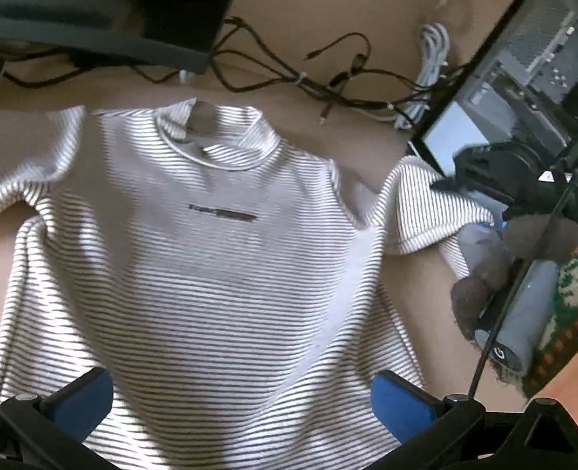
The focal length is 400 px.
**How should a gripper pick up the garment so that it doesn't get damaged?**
Pinch the fabric gently

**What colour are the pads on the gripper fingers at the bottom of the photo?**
The pads on the gripper fingers are blue.

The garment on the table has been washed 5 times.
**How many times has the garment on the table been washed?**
5 times

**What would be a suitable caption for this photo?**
A robot gripper reaches over a striped garment spread out on a table.

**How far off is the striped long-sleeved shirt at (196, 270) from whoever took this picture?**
That's 28.0 centimetres.

